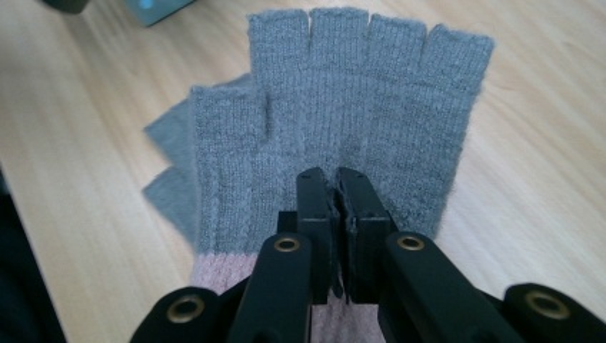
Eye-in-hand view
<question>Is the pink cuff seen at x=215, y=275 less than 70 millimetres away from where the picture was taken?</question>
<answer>No</answer>
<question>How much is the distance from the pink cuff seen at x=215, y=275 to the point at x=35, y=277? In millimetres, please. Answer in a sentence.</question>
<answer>The actual distance between the pink cuff seen at x=215, y=275 and the point at x=35, y=277 is close to 177 millimetres.</answer>
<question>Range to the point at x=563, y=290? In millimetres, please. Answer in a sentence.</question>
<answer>In this image, the depth of the point at x=563, y=290 is roughly 193 millimetres.</answer>
